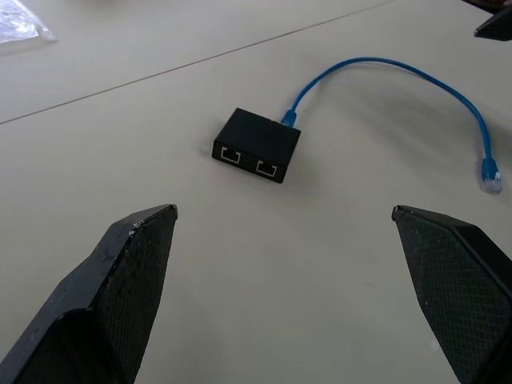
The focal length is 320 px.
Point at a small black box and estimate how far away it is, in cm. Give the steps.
Location: (253, 143)
Edges: (220, 131), (290, 157)
Span in pixels = √((290 - 220)² + (157 - 131)²) = 75 px
True span ≈ 4.9 cm
Depth = focal length · true span / span in pixels = 320 · 4.9 / 75 = 20.9 cm
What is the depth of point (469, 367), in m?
0.064
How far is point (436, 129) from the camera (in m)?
0.274
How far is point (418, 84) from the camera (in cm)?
31.2
